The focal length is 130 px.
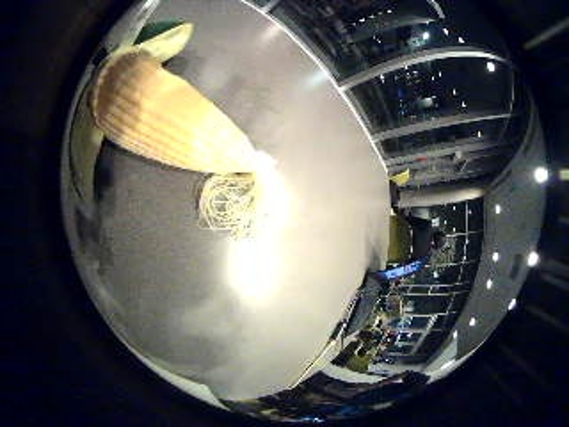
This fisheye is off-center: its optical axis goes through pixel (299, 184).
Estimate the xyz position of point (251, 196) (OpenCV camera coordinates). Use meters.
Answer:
(-0.050, 0.018, 0.127)

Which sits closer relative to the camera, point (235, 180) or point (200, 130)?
point (200, 130)

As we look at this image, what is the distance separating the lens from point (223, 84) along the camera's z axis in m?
0.117

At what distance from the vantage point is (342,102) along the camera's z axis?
0.365 m

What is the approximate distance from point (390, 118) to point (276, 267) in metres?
2.768

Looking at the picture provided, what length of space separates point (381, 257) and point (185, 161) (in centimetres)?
82.6

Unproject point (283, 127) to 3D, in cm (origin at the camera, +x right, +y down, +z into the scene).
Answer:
(-2.6, -7.4, 18.2)

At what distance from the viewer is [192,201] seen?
9.4cm

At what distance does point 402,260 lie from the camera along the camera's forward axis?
2.432 ft

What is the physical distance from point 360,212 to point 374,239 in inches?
8.75

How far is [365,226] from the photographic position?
394 mm

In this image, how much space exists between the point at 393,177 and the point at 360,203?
6.233 ft

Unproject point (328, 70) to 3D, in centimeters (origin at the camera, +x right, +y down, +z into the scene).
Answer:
(31.5, -131.8, 131.6)

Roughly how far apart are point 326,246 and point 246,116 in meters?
0.242

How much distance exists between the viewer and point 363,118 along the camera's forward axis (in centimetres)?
201.9

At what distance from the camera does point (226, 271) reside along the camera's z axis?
10.3 cm

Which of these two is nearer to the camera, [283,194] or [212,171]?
[212,171]

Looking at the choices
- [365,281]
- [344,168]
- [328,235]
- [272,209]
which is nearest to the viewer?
[272,209]

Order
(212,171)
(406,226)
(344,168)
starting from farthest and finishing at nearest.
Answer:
1. (406,226)
2. (344,168)
3. (212,171)

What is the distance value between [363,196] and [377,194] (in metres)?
0.212

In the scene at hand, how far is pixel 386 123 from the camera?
2.107m

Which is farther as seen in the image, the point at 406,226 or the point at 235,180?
the point at 406,226

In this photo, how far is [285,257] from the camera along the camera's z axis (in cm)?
15.9
